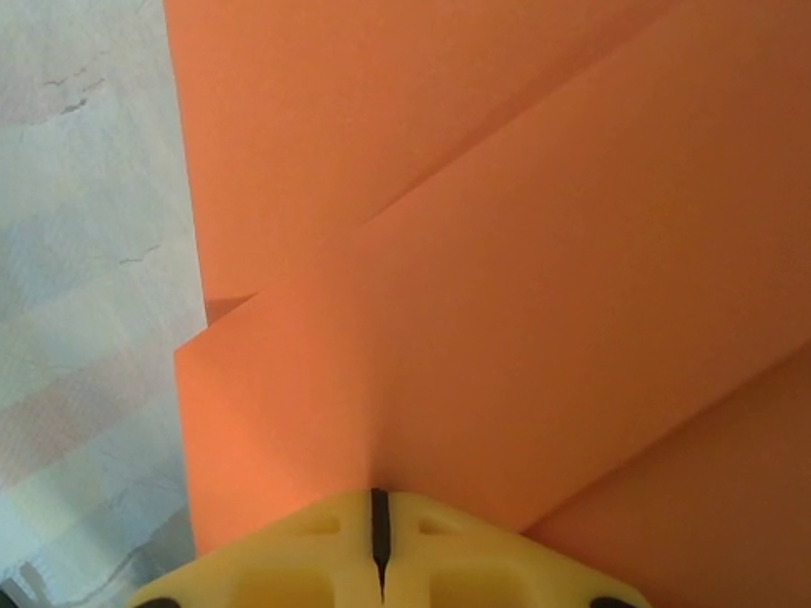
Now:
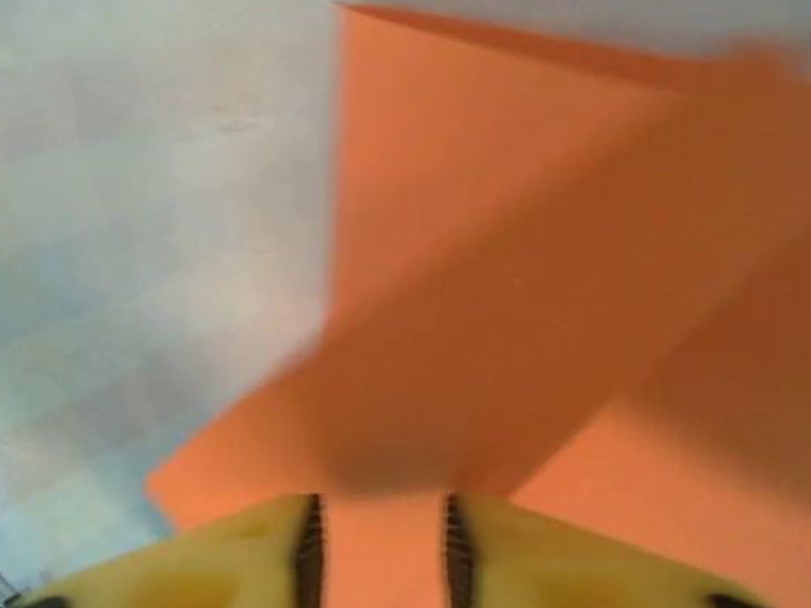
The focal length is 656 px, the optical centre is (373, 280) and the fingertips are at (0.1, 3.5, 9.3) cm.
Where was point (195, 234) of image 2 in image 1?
[65, 235]
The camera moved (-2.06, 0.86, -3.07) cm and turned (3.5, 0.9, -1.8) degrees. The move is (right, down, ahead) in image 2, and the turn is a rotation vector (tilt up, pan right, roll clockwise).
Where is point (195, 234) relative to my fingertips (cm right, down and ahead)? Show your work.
In image 1: (65, 235)
Lens distortion: small
Corrected for the turn = (65, 235) rotated by (-3.5, -0.9, 1.8) degrees = (54, 265)
Parallax in x = 54 - 195 = -141 px
Pixels from centre = 54 - 373 = -319 px
Depth = (focal length × move right - pixels from centre × move ahead) / parallax = (656 × (-2.06) - (-319) × (-3.07)) / (-141) = (-1351.36 - 979.33) / (-141) = -2330.69 / (-141) = 16.5 cm
Right of the camera = (x - centre x) × depth / focal length = (195 - 373) × 16.5 / 656 = -4.5 cm
Down from the camera = (y - centre y) × depth / focal length = (234 - 280) × 16.5 / 656 = -1.2 cm
Offset = (right, down, depth) - fingertips = (-4.5, -1.2, 16.5) - (0.1, 3.5, 9.3) = (-4.6, -4.7, 7.2) cm
Would closing now pinch that exact spot? no
